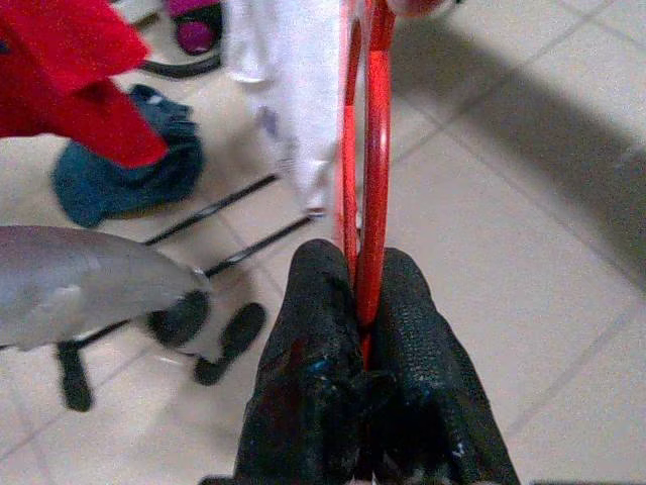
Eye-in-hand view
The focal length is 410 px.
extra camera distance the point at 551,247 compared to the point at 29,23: 50.6 cm
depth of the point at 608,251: 82.6 cm
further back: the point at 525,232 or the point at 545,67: The point at 545,67
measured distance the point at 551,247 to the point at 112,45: 83.5 cm
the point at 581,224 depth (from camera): 84.9 cm
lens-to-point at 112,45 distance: 33.9 cm
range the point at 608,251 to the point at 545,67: 48.2 cm
